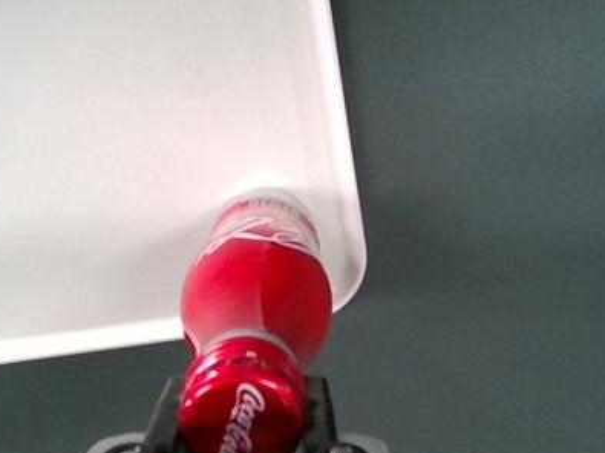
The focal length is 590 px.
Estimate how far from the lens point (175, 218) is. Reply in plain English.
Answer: 306 mm, roughly.
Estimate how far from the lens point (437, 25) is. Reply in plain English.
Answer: Roughly 285 mm from the viewpoint.
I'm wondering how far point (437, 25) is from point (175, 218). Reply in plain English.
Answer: Best guess: 162 mm.
